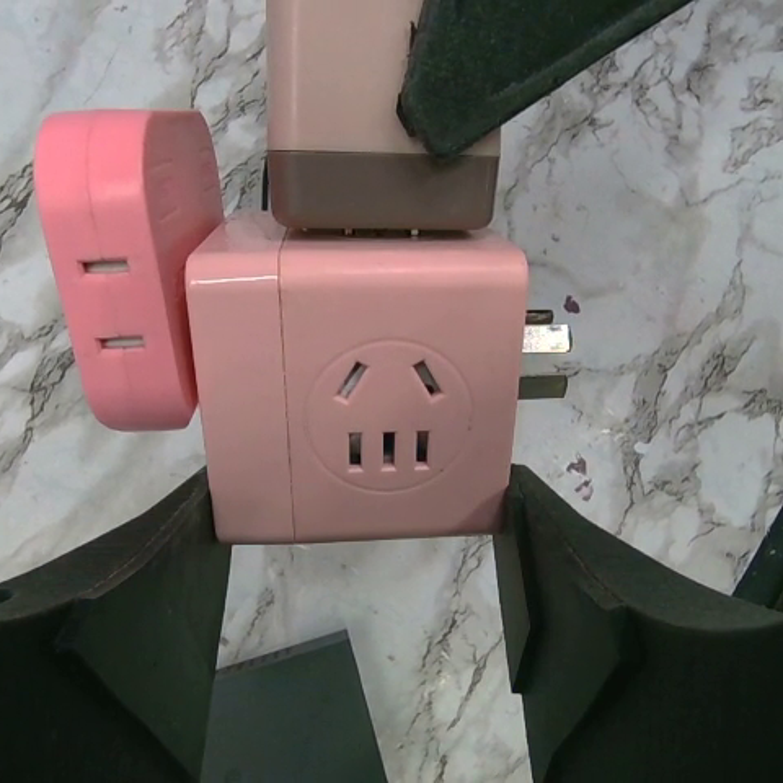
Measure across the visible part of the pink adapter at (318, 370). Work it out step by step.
True size ≈ 8.4 cm
Edge pixels: (53, 263), (511, 449)
Apparent size = √((511 − 53)² + (449 − 263)²) = 494 px
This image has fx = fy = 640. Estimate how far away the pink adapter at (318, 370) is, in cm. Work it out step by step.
Distance = focal length × true size / apparent size = 640 × 8.4 / 494 = 10.9 cm
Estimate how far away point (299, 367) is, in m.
0.111
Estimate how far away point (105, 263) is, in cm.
9.9
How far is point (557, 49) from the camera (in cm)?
10.2
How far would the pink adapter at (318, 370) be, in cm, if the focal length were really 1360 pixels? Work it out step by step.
Distance = focal length × true size / apparent size = 1360 × 8.4 / 494 = 23.1 cm
